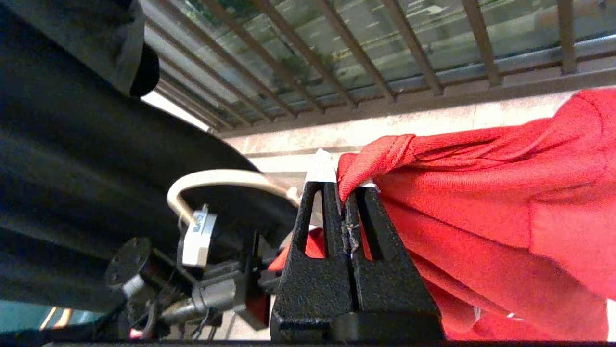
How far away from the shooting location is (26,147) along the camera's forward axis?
0.367 m

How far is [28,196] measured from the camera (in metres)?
0.397

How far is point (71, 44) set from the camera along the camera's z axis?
0.377 metres

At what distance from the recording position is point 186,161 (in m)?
0.489

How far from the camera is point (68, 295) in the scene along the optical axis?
18.92 inches

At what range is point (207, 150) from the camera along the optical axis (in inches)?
20.01

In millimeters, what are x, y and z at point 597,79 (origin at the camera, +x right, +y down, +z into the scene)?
(520, -171, 555)

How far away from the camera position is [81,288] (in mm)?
486

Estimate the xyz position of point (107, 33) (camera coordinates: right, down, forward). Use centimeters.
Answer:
(-25.9, -18.1, 39.5)

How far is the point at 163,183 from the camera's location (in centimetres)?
48.4

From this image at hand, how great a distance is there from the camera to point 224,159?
529 mm
